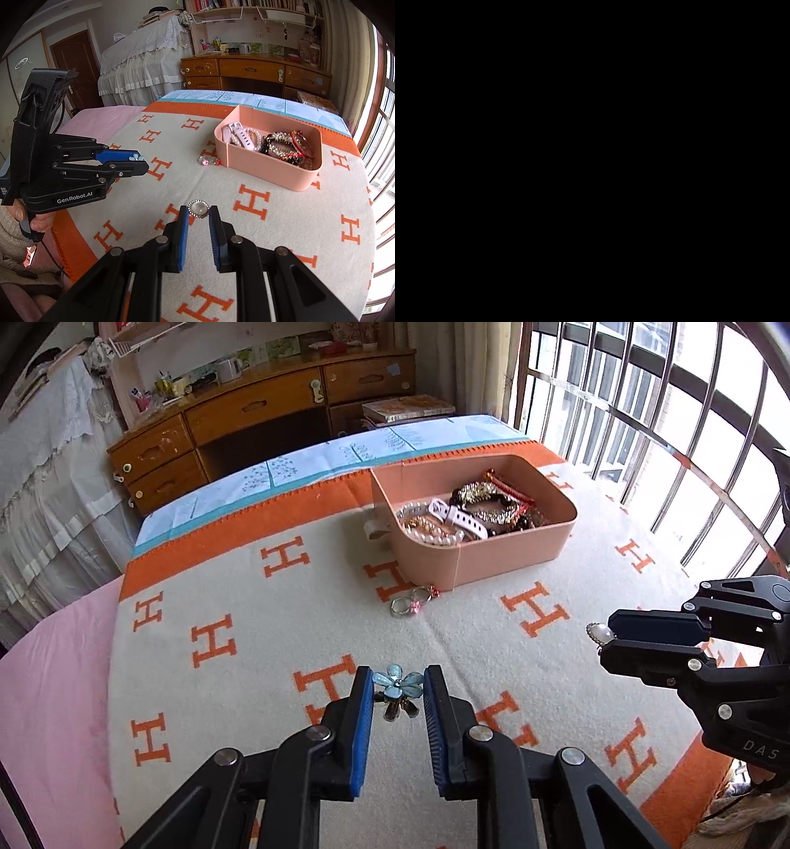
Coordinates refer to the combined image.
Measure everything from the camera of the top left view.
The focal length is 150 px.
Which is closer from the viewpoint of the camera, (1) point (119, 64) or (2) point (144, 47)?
(2) point (144, 47)

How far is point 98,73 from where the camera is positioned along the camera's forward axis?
2.34 meters

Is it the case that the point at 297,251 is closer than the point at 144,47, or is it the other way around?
the point at 297,251

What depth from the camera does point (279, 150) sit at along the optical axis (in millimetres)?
232

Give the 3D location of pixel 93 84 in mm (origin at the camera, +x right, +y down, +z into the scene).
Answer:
(-2172, -1651, 2352)

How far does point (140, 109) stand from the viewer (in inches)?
33.06

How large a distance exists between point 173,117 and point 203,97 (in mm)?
147

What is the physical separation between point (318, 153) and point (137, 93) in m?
1.67

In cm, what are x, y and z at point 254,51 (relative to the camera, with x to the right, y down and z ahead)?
(55.6, -109.8, 114.8)

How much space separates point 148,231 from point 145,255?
13.8 cm

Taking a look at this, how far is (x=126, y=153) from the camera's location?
0.18 meters

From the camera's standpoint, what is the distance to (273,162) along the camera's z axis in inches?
7.13

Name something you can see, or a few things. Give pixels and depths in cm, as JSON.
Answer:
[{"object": "round pearl brooch", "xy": [198, 208], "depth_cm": 12.5}]

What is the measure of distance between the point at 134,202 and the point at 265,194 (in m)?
0.20

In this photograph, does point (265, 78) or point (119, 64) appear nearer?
point (265, 78)

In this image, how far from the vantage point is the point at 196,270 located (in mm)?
140

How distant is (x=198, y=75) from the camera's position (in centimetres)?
113.5

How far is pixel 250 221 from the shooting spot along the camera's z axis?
0.17 meters
